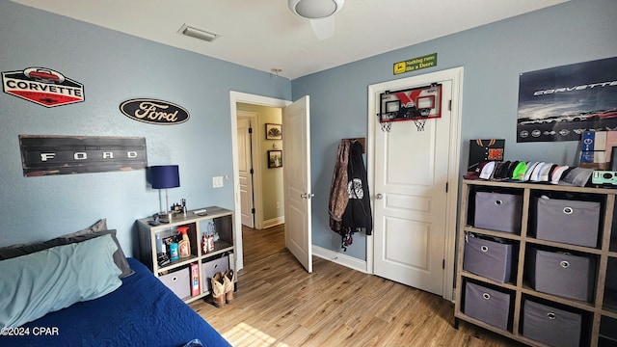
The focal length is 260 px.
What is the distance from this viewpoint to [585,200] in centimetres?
160

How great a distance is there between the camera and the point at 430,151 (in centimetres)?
241

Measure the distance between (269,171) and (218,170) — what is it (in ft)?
6.29

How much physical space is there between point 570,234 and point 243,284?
272cm

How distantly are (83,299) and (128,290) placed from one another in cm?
22

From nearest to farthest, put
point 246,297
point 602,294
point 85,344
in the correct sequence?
point 85,344 < point 602,294 < point 246,297

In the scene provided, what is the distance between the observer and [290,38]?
7.41 feet

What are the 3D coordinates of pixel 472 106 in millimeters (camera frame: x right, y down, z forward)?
(1407, -573, 2184)

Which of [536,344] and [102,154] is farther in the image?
[102,154]

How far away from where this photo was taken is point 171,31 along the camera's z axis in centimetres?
214

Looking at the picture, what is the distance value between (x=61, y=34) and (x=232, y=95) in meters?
1.41

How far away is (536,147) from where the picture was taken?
6.30 feet

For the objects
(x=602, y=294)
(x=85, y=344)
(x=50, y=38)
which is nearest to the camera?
(x=85, y=344)

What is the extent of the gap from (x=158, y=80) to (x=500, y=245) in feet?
10.3

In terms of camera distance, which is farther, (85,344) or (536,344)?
(536,344)

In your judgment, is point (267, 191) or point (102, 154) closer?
point (102, 154)

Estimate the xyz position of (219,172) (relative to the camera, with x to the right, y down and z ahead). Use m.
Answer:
(-0.99, -0.02, 2.85)

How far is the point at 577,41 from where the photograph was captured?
1.76m

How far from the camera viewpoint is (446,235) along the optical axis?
238 centimetres

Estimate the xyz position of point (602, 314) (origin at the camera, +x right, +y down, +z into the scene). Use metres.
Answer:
(1.74, 0.84, 1.51)

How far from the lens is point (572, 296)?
62.9 inches

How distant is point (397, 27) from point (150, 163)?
246 cm

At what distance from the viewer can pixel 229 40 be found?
2.30 m
